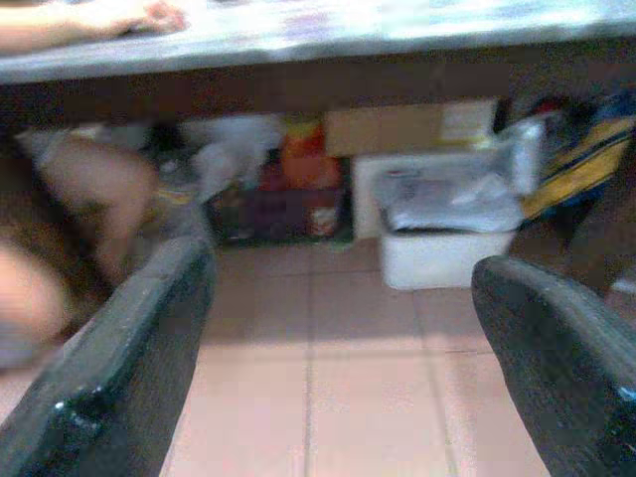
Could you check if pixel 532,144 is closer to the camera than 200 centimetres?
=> yes
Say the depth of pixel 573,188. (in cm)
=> about 94.3 centimetres
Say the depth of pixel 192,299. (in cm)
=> about 8.3 centimetres
